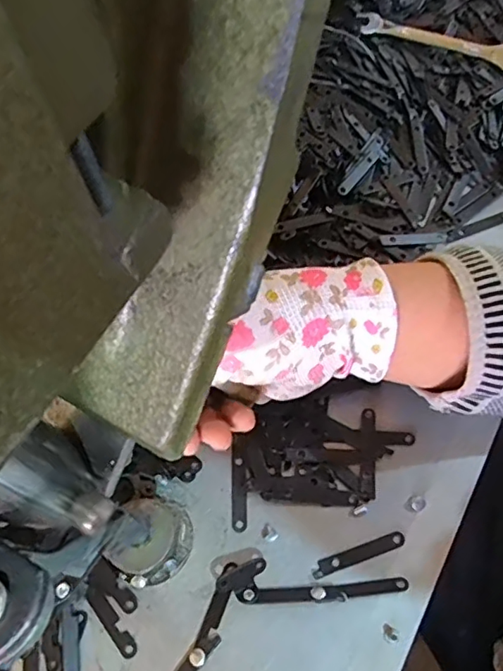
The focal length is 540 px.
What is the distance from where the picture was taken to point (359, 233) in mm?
381

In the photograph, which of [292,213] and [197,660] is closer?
[197,660]

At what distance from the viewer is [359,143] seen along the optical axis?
42.2 centimetres

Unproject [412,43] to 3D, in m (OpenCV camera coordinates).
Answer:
(0.138, -0.250, 0.475)

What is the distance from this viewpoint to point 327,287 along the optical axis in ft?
0.848

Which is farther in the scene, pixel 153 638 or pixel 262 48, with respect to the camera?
pixel 153 638

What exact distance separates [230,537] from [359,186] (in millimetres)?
261

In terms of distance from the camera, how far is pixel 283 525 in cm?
30.6

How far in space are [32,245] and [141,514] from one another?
0.838ft

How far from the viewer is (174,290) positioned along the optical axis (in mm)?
138

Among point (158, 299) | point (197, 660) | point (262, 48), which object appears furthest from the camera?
point (197, 660)

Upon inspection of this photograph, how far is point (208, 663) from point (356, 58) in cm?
45.6

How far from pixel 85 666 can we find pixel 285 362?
19.2 centimetres

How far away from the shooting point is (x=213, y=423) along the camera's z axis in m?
0.277

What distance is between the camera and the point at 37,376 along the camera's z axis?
8.8cm

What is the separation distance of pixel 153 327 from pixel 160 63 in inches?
2.45

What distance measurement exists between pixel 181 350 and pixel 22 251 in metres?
0.073

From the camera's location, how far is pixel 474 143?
0.422 m

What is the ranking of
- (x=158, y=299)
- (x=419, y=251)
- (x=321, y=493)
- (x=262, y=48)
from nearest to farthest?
(x=262, y=48)
(x=158, y=299)
(x=321, y=493)
(x=419, y=251)

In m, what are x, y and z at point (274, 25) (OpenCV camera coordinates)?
(0.004, -0.059, 0.106)

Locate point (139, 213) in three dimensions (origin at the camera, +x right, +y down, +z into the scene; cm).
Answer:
(-2.0, -2.2, 10.0)

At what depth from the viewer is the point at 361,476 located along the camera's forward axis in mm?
315
